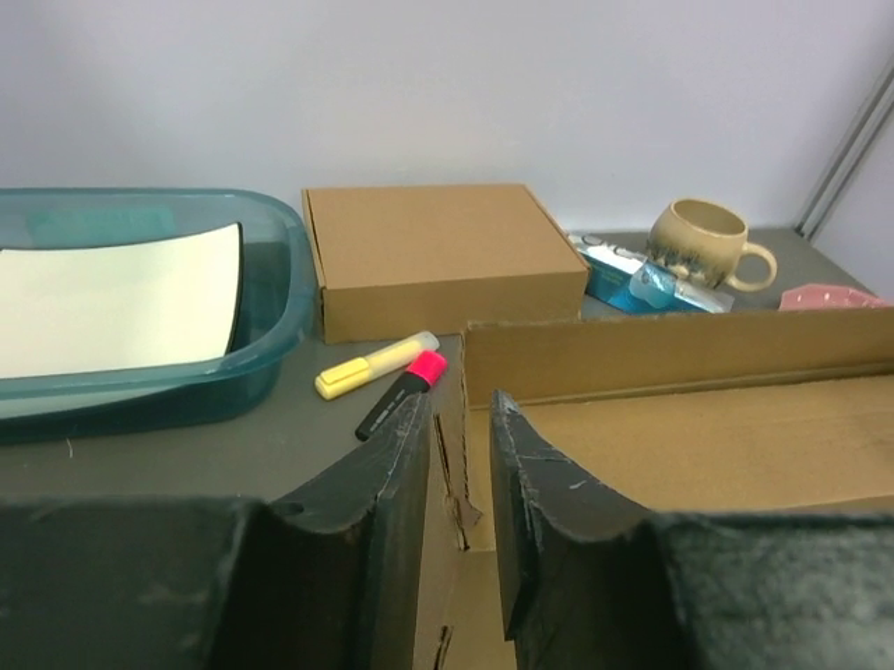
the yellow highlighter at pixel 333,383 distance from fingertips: 12 inches
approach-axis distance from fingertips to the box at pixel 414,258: 12 inches
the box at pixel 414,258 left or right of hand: Left
